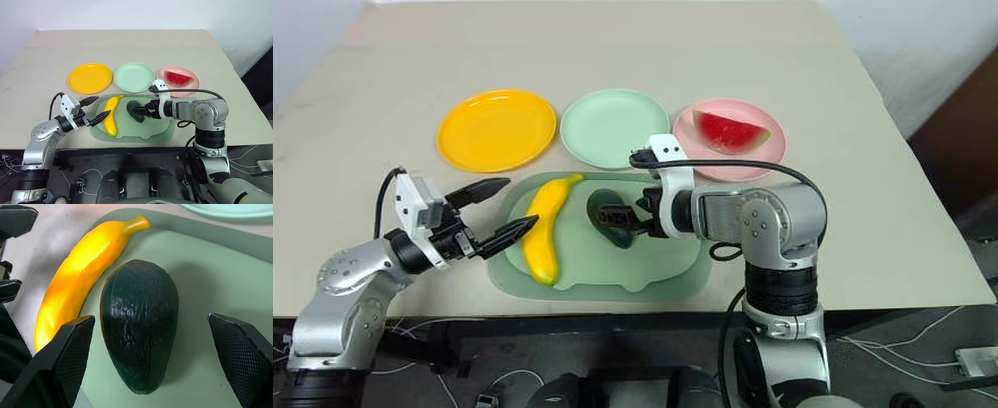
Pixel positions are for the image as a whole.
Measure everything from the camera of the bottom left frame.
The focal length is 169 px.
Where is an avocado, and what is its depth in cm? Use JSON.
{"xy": [139, 323], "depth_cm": 8.8}
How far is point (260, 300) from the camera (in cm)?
11.2
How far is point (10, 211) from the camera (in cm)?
15.7
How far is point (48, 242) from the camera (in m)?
0.27
